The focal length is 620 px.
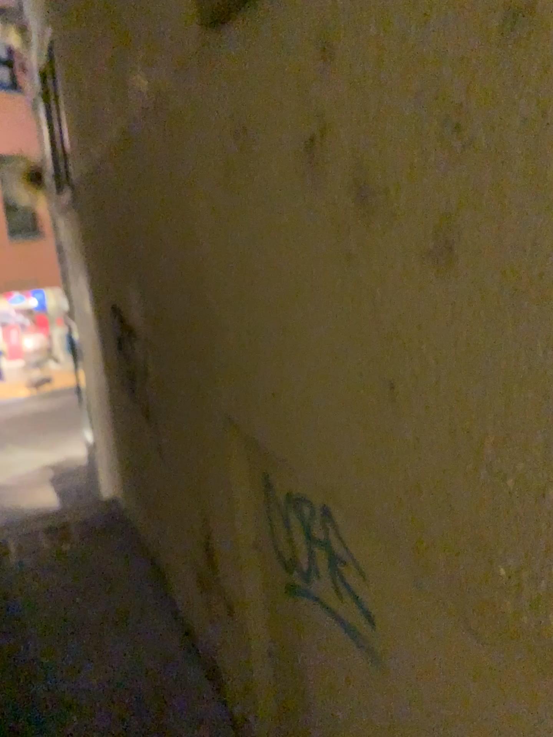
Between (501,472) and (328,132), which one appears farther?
(328,132)

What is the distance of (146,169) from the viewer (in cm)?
255

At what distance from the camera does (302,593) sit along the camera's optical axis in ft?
6.49

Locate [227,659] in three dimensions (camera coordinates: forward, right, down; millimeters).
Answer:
(2809, -215, 1350)

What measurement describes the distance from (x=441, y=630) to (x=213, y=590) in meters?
1.88

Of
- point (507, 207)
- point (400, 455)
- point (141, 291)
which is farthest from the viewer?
point (141, 291)

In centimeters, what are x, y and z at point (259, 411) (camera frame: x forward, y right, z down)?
(186, -5, 15)

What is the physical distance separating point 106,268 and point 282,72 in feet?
10.3

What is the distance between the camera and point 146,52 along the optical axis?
2268mm

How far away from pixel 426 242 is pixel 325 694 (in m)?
1.58

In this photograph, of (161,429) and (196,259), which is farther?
(161,429)

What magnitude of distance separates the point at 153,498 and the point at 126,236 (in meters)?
1.75

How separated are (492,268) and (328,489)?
0.81 metres

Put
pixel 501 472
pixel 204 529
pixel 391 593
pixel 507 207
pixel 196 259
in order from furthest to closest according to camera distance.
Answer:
1. pixel 204 529
2. pixel 196 259
3. pixel 391 593
4. pixel 501 472
5. pixel 507 207

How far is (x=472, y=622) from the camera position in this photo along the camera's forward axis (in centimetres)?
112

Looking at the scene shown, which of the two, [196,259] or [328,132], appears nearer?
[328,132]

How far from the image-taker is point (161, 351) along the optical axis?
117 inches

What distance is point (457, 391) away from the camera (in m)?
0.98

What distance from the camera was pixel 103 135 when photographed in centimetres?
337

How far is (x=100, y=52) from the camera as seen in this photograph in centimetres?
312

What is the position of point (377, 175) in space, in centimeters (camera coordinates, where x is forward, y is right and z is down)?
(107, 18, -32)

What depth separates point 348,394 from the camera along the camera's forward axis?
4.30 ft

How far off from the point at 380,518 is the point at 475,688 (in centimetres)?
35
